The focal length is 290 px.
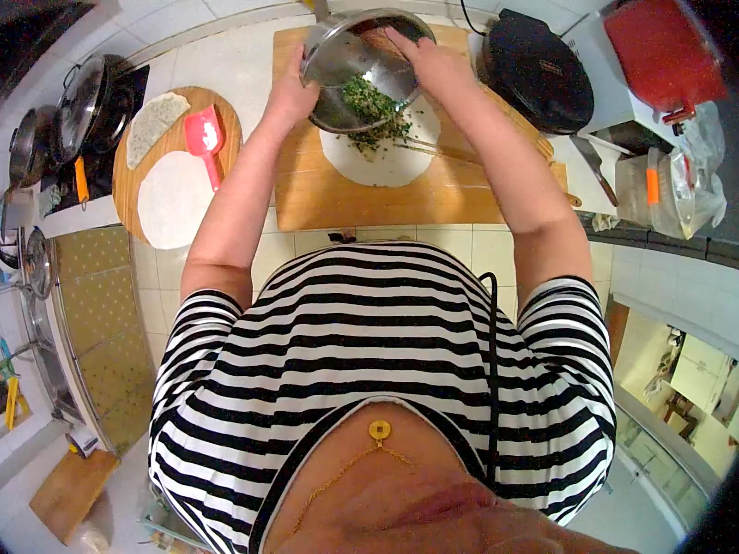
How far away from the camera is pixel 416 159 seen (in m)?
0.575

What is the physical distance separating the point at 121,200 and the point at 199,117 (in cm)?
32.7

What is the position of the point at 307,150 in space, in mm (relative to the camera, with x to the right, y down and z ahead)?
(-132, -277, 567)

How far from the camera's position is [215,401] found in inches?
6.84

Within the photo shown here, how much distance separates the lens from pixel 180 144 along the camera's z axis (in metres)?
0.534

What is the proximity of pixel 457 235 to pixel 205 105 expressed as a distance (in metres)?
1.235

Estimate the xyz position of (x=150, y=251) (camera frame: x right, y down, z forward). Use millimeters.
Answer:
(-1249, -139, 1273)

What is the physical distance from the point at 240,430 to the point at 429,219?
557mm

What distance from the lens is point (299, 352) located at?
207 mm

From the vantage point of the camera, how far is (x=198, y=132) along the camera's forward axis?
1.751ft

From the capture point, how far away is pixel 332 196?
58.9 cm

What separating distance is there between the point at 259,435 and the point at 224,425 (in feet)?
0.092

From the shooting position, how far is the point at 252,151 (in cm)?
30.4

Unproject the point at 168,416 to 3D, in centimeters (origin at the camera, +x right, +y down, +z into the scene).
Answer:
(-15.1, 11.0, 15.8)

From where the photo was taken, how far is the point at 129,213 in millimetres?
554

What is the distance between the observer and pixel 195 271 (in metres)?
0.300

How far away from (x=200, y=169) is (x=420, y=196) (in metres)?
0.515

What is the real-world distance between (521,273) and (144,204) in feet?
2.711
